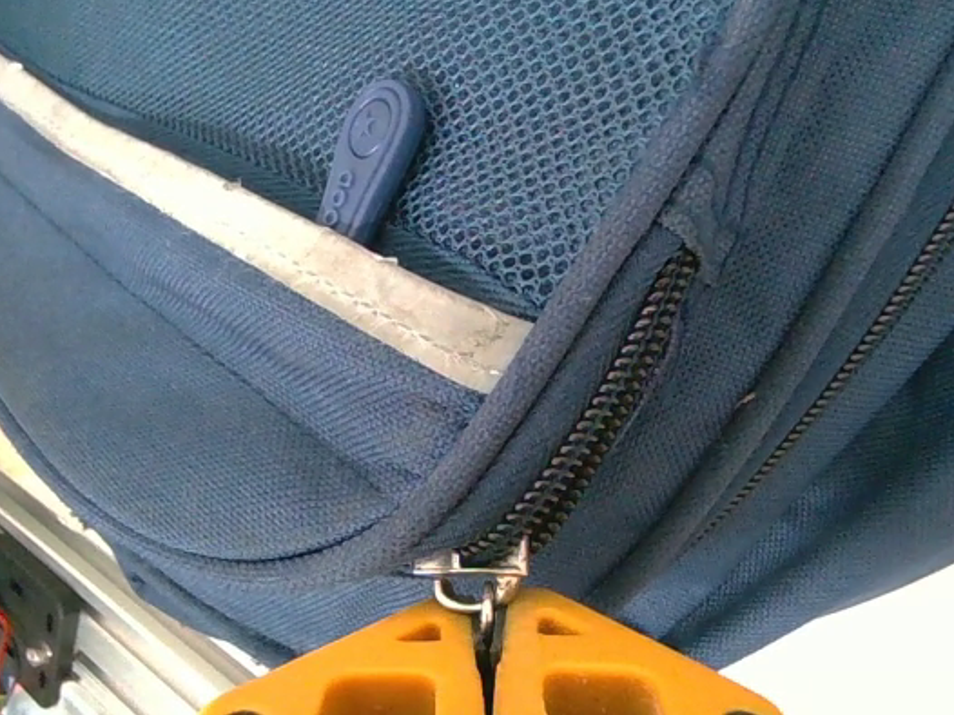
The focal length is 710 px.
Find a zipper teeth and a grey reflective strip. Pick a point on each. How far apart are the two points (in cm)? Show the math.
Zipper teeth: at (552, 499), depth ≈ 8.8 cm
Grey reflective strip: at (463, 338), depth ≈ 9.4 cm
Gap across the image ≈ 2.3 cm
Depth gap = 9.4 - 8.8 = 0.6 cm
Total distance = √(gap across the image² + depth gap²) = √(2.3² + 0.6²) = 2.4 cm
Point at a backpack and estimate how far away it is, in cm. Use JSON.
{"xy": [624, 311], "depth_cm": 8.5}
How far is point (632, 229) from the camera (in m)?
0.082
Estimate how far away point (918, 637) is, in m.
0.174
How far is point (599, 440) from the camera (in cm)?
8.7
